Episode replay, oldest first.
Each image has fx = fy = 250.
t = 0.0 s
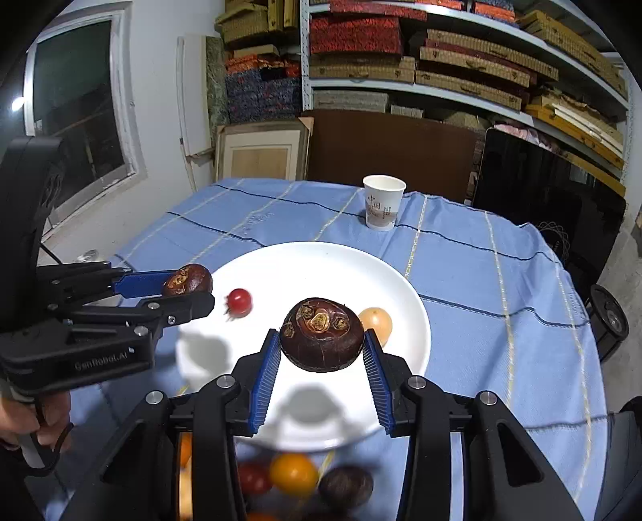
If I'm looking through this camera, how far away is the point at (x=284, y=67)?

119.8cm.

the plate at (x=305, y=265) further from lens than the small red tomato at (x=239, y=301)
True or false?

True.

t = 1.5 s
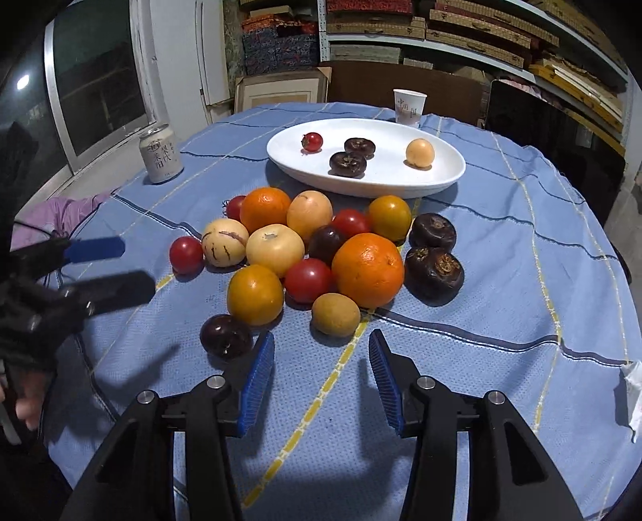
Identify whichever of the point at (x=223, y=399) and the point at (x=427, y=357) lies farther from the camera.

The point at (x=427, y=357).

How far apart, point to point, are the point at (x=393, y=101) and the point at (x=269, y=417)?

140.9cm.

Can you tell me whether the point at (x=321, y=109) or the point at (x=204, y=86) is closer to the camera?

The point at (x=321, y=109).

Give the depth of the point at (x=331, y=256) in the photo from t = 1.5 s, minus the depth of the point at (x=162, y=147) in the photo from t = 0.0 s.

-87.6cm.

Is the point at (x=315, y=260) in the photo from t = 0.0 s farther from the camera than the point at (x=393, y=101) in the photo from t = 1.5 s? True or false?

False.

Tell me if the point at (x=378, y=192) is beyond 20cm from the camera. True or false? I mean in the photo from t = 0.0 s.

True.

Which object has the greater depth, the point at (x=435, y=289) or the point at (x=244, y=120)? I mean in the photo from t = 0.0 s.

The point at (x=244, y=120).

